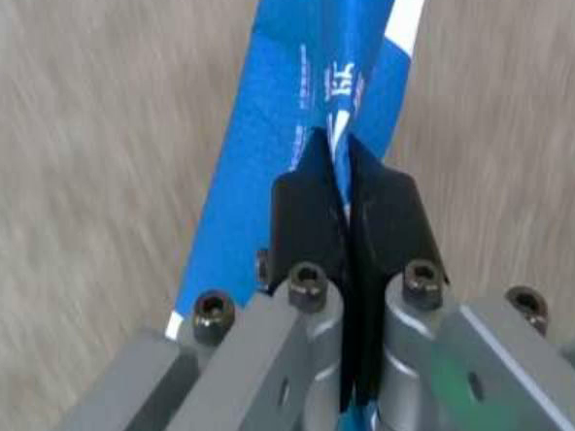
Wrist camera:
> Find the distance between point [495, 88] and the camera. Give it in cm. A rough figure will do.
About 22 cm.
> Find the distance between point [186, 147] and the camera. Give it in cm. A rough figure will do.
About 24 cm.
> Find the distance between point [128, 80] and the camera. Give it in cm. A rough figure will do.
About 26 cm.
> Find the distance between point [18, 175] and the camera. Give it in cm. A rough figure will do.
About 26 cm.
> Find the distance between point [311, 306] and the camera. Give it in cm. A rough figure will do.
About 9 cm.
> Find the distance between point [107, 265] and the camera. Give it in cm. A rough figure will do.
About 24 cm.
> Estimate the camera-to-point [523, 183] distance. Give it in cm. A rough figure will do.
About 21 cm.
